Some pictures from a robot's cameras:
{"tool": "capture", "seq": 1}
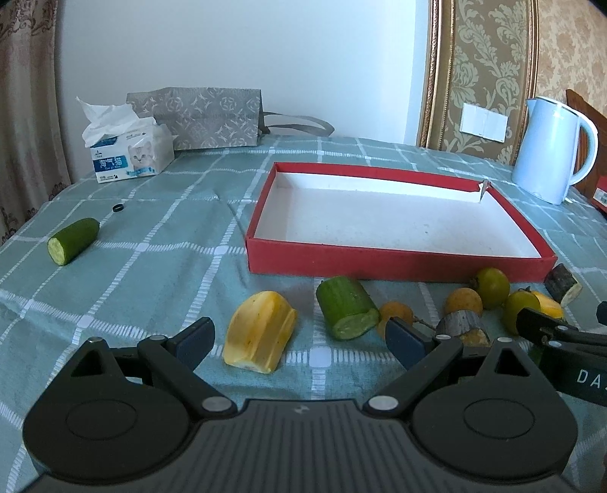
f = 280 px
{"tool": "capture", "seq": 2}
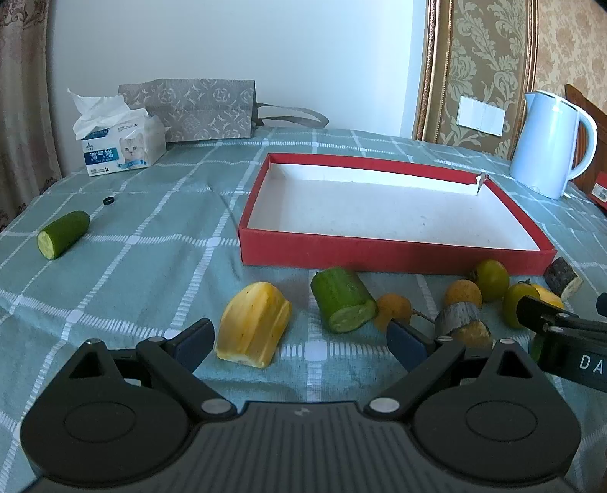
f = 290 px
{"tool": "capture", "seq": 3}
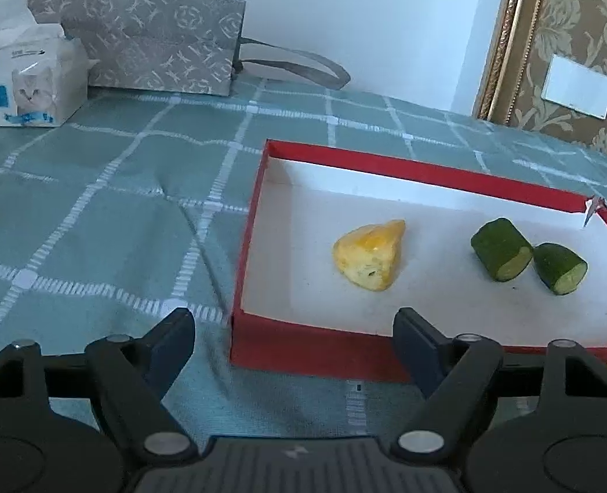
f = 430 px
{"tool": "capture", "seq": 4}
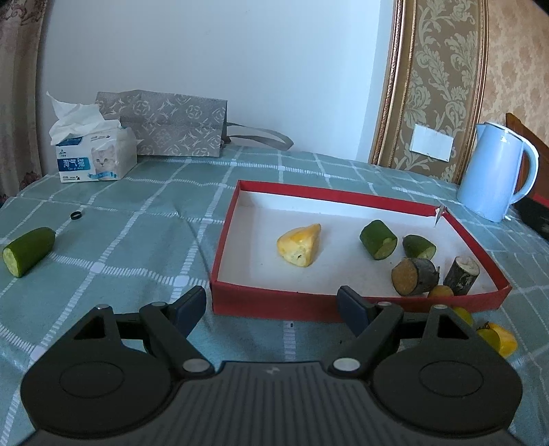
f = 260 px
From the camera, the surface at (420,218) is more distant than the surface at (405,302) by 0.175 metres.
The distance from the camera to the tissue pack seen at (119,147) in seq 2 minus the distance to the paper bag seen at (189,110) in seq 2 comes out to -0.105 metres.
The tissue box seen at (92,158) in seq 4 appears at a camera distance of 0.323 metres.
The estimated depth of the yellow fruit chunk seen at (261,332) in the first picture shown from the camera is 0.151 metres.
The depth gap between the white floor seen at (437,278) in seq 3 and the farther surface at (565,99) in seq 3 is 0.421 metres.
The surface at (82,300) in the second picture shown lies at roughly 0.174 metres from the camera.
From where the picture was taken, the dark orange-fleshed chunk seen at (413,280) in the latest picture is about 0.201 metres away.
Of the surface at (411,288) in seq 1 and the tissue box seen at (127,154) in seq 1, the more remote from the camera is the tissue box seen at (127,154) in seq 1.
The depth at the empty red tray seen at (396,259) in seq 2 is 0.211 metres.
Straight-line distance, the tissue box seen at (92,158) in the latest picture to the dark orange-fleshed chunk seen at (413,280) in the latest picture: 0.457 metres.
